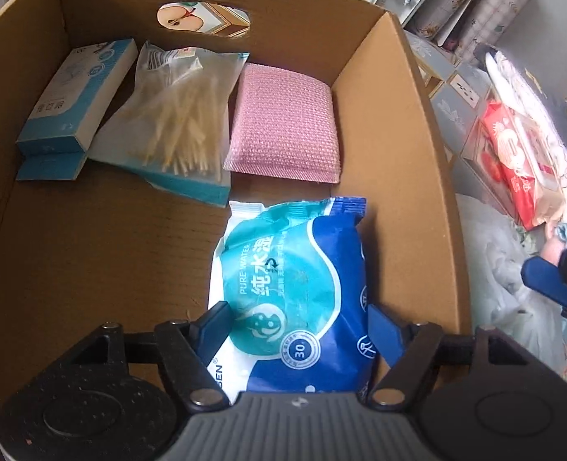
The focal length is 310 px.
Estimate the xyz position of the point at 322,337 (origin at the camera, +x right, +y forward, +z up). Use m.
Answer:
(0.016, 0.123, -0.045)

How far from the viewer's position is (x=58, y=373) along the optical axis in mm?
56

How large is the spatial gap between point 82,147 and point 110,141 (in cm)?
2.1

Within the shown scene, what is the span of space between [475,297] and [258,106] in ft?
0.62

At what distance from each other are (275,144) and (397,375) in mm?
174

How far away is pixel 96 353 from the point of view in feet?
0.23

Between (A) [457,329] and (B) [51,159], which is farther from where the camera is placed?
(B) [51,159]

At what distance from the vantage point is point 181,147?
0.651ft

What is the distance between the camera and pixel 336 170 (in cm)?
22.2

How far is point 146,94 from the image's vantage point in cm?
19.8

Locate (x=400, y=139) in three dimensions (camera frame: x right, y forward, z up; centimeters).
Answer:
(6.5, 16.1, 5.1)

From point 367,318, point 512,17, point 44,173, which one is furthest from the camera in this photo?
point 512,17

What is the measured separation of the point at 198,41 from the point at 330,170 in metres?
0.15

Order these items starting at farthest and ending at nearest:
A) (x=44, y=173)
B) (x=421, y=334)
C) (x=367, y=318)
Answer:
(x=44, y=173), (x=367, y=318), (x=421, y=334)

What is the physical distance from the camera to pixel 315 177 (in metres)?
0.22

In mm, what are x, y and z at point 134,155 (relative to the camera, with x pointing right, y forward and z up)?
(-102, 189, 51)

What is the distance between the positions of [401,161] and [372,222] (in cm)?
4.1

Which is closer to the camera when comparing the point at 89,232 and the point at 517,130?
the point at 89,232

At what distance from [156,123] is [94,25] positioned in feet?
0.40

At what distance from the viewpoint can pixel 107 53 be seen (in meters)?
0.19

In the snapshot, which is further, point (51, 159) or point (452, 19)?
point (452, 19)

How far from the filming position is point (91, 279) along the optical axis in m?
0.17

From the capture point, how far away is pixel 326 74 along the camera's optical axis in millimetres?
245
